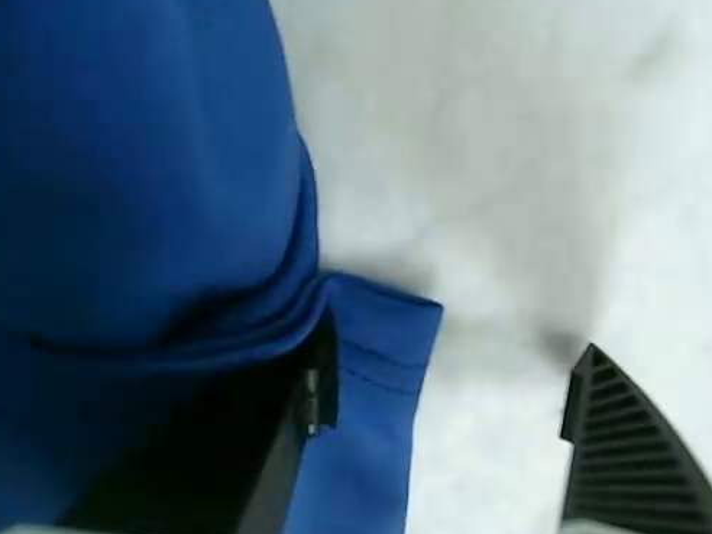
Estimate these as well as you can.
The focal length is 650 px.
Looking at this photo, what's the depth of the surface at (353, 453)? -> about 132mm
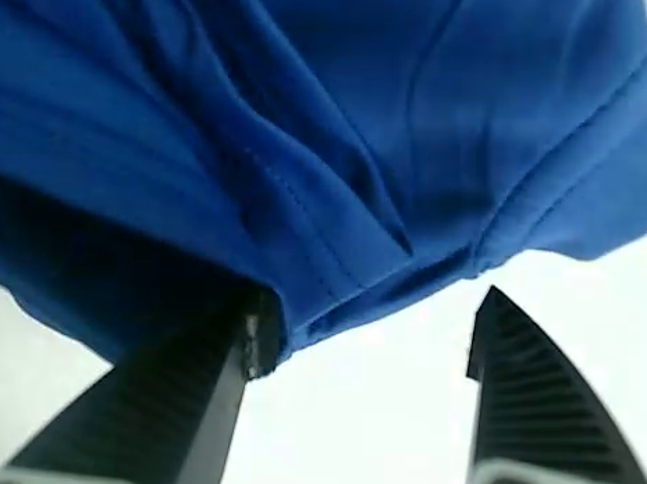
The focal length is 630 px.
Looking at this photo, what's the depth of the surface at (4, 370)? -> about 172mm
